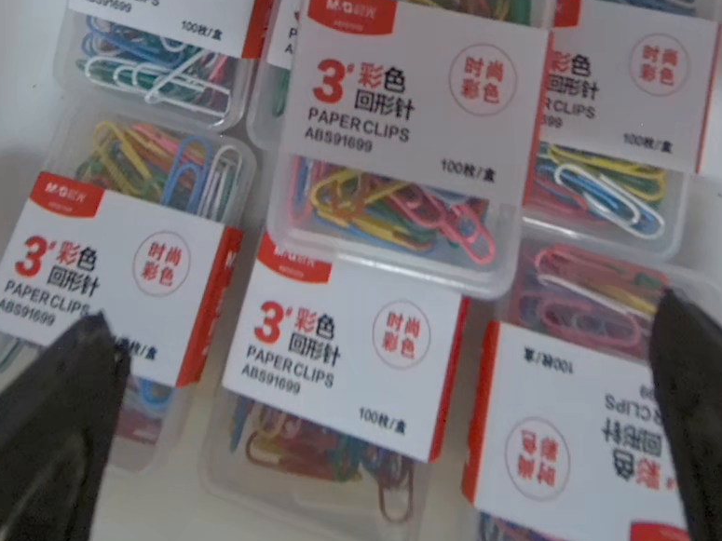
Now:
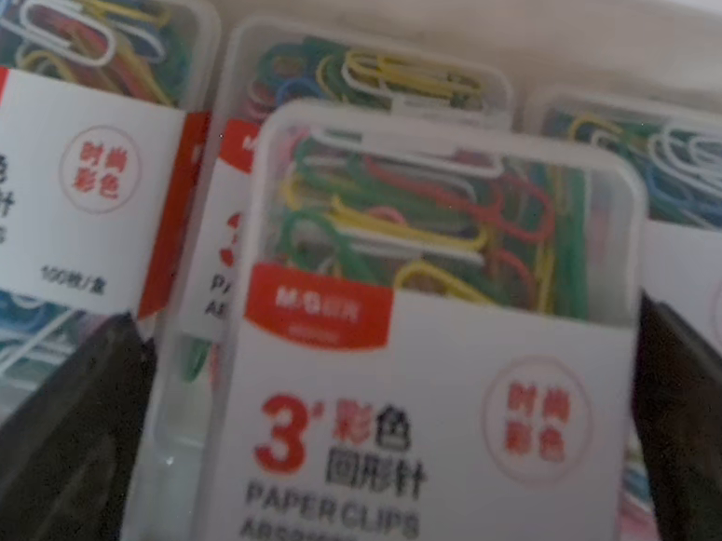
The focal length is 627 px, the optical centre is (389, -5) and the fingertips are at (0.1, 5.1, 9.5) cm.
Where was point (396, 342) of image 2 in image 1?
[397, 31]
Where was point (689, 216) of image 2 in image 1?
[620, 0]
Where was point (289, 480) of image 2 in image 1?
[333, 106]
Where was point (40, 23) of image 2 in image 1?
out of view
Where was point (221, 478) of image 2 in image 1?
[295, 111]
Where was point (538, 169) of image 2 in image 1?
out of view
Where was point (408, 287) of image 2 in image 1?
[406, 1]
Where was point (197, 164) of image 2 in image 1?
out of view
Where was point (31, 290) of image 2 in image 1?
[175, 35]
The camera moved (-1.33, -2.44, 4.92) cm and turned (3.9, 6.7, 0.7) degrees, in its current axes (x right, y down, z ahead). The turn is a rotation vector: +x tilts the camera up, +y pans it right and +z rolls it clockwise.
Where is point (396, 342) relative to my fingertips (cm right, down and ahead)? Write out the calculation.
Same point in image 1: (397, 31)
Lens distortion: small
Corrected for the turn = (397, 31) rotated by (-3.9, -6.7, -0.7) degrees = (324, 75)
Parallax in y = 75 - 342 = -267 px
Pixels from centre = 75 - (-5) = 80 px
Depth = (focal length × move down - pixels from centre × move ahead) / parallax = (627 × (-2.44) - 80 × 4.92) / (-267) = (-1529.88 - 393.6) / (-267) = -1923.48 / (-267) = 7.2 cm
Right of the camera ≈ 0.1 cm
Down from the camera ≈ 3.7 cm
Offset = (right, down, depth) - fingertips = (0.1, 3.7, 7.2) - (0.1, 5.1, 9.5) = (0.0, -1.4, -2.3) cm
If I closed now, would that point be between the fingertips? no
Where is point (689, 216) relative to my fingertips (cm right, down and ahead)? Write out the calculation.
Same point in image 1: (620, 0)
Lens distortion: small
Corrected for the turn = (620, 0) rotated by (-3.9, -6.7, -0.7) degrees = (541, 40)
Parallax in y = 40 - 216 = -176 px
Pixels from centre = 40 - (-5) = 45 px
Depth = (focal length × move down - pixels from centre × move ahead) / parallax = (627 × (-2.44) - 45 × 4.92) / (-176) = (-1529.88 - 221.4) / (-176) = -1751.28 / (-176) = 10.0 cm
Right of the camera ≈ 4.8 cm
Down from the camera ≈ 3.3 cm
Offset = (right, down, depth) - fingertips = (4.8, 3.3, 10.0) - (0.1, 5.1, 9.5) = (4.7, -1.8, 0.5) cm
If I closed now, would that point be between the fingertips? maybe
